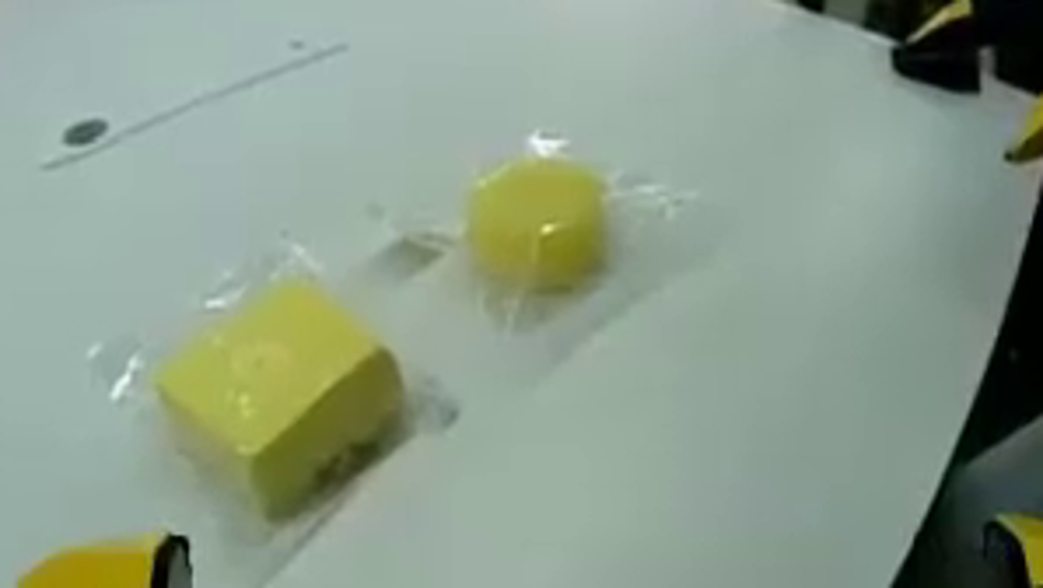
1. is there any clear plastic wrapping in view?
yes, there's clear plastic wrapping in view.
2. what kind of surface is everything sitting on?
it's all on a smooth white tabletop.
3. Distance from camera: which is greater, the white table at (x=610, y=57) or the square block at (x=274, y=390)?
The white table
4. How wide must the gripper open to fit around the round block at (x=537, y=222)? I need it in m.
~0.075 meters
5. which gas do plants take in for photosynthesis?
plants take in carbon dioxide for photosynthesis.
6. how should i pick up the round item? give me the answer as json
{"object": "round item", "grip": "close the fingers gently around its sides", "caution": "the loose clear wrap can slip, so lift slowly"}
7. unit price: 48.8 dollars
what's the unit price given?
the unit price is 48.8 dollars.
